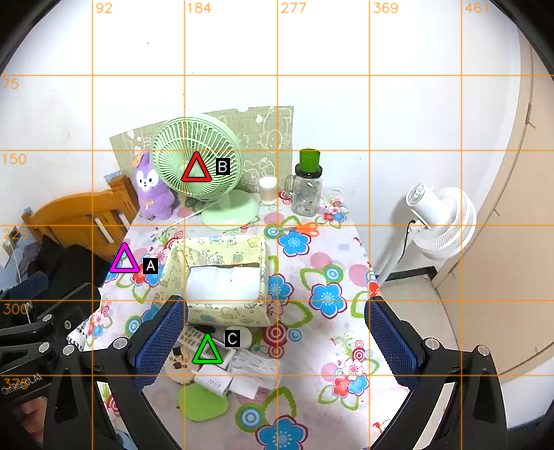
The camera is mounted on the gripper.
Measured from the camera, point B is 38.8cm away.
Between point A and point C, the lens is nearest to point C.
